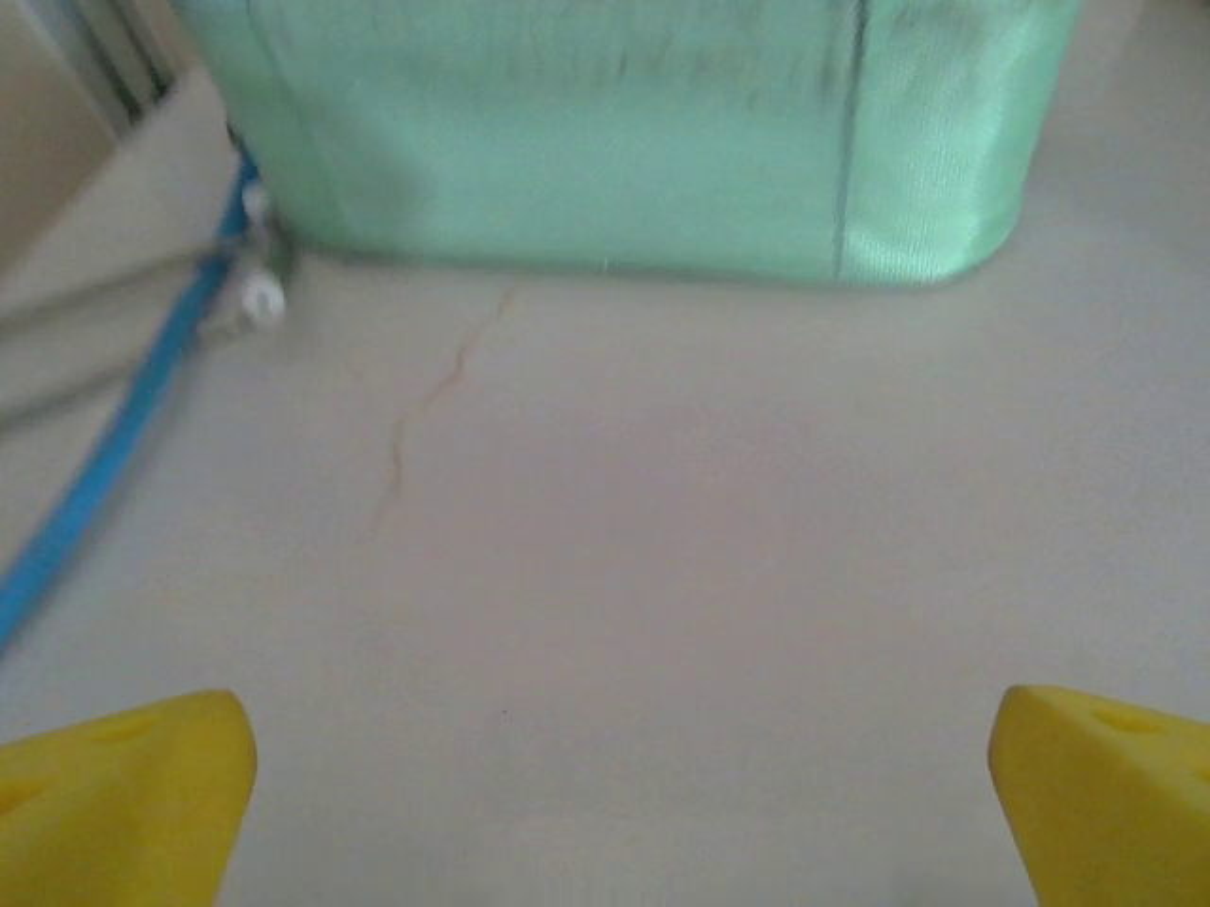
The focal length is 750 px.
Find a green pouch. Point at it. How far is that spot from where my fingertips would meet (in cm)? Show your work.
Where the fingertips would meet: pixel (618, 728), depth: about 9.4 cm
Green pouch: pixel (626, 131), depth: about 19.1 cm
Forward = object depth - fingertip depth = 19.1 - 9.4 = 9.7 cm
Right of the fingertips: about 0.4 cm
Down from the fingertips: about -11.8 cm
Total distance = sqrt(forward^2 + right^2 + down^2) = sqrt(9.7^2 + 0.4^2 + (-11.8)^2) = 15.3 cm
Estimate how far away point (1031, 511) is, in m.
0.157
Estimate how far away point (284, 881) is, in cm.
13.0
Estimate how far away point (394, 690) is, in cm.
15.1
